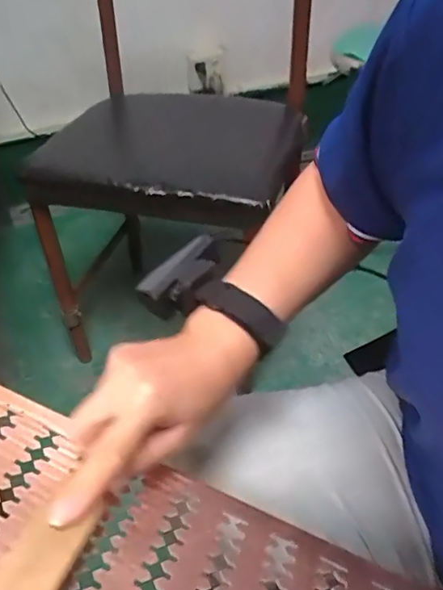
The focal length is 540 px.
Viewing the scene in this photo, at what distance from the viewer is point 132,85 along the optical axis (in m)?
1.250

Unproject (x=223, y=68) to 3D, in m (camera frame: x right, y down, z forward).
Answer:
(0.003, -0.583, 1.377)

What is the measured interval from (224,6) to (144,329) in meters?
0.861

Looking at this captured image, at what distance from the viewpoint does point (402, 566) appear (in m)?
0.472

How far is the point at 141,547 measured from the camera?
311 millimetres

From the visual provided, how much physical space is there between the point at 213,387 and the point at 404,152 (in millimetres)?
178

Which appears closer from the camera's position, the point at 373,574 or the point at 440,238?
the point at 440,238

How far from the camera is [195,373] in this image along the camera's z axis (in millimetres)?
341

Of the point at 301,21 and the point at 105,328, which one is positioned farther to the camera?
the point at 105,328

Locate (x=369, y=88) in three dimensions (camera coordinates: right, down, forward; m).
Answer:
(0.082, -0.116, 0.307)

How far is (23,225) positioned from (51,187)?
623 mm

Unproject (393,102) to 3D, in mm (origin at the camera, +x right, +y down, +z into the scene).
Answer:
(86, -98, 278)

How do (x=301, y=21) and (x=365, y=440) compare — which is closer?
(x=365, y=440)

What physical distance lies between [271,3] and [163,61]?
1.238 ft

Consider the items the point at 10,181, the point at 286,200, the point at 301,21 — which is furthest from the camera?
the point at 10,181

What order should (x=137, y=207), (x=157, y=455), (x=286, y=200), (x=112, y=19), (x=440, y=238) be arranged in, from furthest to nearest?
(x=112, y=19) > (x=137, y=207) > (x=286, y=200) > (x=157, y=455) > (x=440, y=238)

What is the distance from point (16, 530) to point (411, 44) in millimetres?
322

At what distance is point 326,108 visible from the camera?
1.160 m

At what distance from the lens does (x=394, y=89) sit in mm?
275

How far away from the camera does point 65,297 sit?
0.917 metres

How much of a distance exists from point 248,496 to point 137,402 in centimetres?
14.8

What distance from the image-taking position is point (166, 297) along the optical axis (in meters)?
0.391

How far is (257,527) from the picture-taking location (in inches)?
13.51
